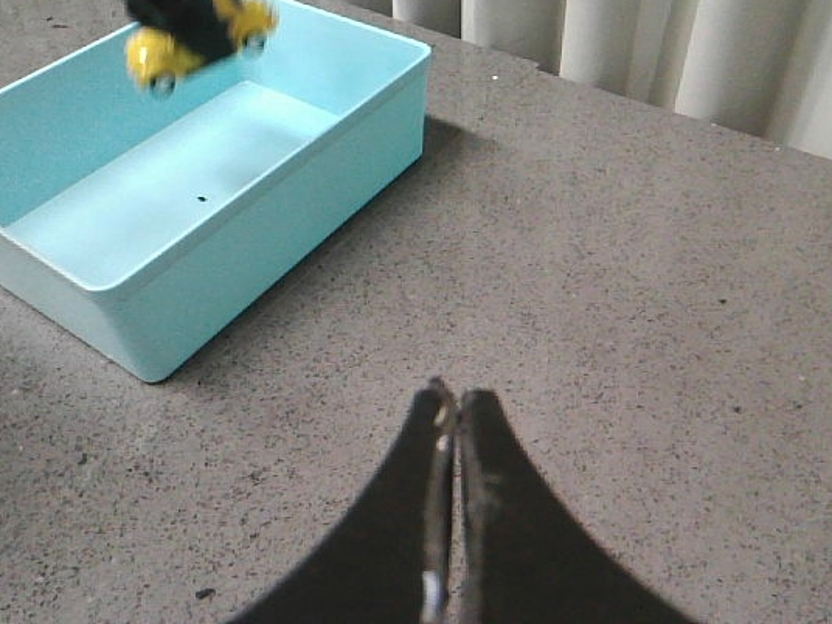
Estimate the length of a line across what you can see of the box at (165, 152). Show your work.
Physical size ≈ 32.2 cm
Endpoints: (7, 290), (327, 12)
Size in the image = √((327 - 7)² + (290 - 12)²) = 424 px
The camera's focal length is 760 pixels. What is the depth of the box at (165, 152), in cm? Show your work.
Depth = focal length · physical size / size in the image = 760 · 32.2 / 424 = 57.7 cm
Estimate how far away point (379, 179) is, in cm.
61.3
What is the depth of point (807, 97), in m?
0.659
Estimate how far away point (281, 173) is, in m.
0.496
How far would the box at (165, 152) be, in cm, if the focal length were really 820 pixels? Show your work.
Depth = focal length · physical size / size in the image = 820 · 32.2 / 424 = 62.3 cm
